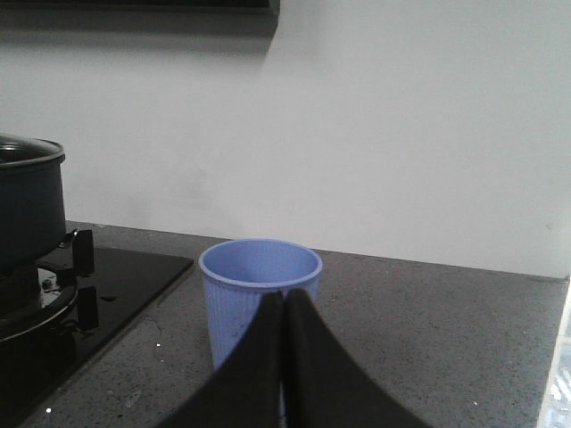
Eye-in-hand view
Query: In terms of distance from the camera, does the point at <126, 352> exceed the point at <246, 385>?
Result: Yes
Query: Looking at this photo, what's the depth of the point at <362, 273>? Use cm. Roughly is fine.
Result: 55 cm.
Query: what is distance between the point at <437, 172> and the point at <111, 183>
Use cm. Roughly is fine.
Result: Roughly 47 cm.
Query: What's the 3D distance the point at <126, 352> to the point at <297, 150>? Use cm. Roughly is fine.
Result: Around 33 cm, point to point.
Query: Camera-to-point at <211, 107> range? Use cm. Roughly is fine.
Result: Roughly 60 cm.
